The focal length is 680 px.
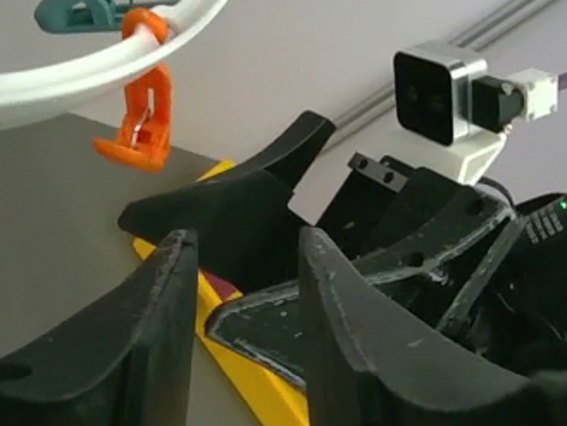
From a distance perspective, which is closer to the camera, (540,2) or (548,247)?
(548,247)

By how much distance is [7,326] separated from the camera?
2.019 feet

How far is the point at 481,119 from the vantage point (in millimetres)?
310

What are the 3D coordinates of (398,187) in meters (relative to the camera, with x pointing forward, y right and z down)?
(0.315, 0.053, -0.012)

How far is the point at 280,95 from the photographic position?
3.265ft

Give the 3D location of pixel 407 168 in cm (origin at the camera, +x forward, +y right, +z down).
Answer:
(32.2, 5.8, -2.2)

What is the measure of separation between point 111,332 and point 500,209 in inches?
8.08

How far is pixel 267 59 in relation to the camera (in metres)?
0.902

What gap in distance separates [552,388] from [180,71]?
861 millimetres

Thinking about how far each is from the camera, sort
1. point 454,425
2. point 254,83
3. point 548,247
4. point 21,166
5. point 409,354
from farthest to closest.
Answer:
point 254,83 → point 21,166 → point 548,247 → point 409,354 → point 454,425

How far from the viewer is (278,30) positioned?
851 mm

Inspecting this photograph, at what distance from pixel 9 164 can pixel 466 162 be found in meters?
0.554

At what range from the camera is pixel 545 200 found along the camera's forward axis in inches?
13.28

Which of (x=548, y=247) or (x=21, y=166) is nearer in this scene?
(x=548, y=247)

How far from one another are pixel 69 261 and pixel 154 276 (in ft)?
2.101

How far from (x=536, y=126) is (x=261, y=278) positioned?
2.386ft

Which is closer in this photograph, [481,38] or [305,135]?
[305,135]

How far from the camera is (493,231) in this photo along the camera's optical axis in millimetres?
269

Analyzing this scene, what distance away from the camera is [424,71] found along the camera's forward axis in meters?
0.315

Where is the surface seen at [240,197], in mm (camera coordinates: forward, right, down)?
(336, -22, -8)

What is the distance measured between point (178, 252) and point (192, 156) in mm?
907

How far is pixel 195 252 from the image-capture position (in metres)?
0.131

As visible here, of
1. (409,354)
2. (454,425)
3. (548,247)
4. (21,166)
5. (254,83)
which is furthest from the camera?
(254,83)
